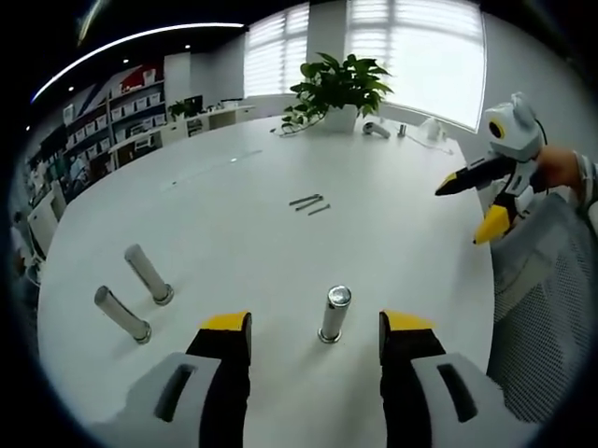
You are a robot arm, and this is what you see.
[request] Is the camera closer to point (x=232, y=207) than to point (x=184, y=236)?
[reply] no
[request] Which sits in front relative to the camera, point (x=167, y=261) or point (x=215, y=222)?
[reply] point (x=167, y=261)
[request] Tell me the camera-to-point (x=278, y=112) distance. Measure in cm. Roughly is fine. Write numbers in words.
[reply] two hundred ninety-five centimetres
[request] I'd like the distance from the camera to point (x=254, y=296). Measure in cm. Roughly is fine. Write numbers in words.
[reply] seventeen centimetres
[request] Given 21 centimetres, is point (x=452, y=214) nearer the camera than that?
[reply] no
